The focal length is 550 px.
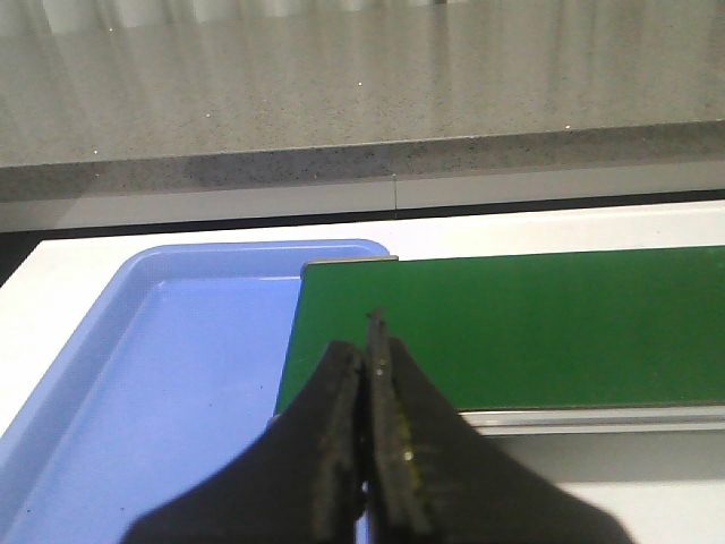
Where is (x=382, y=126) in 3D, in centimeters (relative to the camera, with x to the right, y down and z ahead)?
(2.1, -13.2, 61.0)

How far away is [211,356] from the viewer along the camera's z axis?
469 millimetres

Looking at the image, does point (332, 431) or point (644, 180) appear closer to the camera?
point (332, 431)

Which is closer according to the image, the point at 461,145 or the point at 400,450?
the point at 400,450

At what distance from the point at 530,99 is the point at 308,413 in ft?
2.039

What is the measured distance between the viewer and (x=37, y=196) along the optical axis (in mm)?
632

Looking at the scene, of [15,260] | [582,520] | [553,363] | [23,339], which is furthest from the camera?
[15,260]

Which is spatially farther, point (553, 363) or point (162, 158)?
point (162, 158)

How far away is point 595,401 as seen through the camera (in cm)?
31.9

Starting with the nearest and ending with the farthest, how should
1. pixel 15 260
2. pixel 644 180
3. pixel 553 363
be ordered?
pixel 553 363 → pixel 644 180 → pixel 15 260

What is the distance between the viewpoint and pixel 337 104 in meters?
0.676

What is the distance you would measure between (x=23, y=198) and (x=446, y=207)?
48.0cm

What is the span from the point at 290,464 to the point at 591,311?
0.352m

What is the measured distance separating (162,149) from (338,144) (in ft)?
0.635

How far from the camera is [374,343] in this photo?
0.367 ft

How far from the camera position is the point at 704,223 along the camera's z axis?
571mm

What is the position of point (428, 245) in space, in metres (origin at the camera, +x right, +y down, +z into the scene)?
(0.069, -0.001, 0.584)

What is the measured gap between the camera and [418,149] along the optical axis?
57.9 cm

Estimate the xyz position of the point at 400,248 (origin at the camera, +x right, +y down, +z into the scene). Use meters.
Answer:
(0.039, 0.002, 0.582)

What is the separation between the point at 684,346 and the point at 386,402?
32.6 centimetres

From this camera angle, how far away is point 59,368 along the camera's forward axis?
430 millimetres

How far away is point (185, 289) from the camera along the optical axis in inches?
21.67

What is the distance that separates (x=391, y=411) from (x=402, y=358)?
19 millimetres
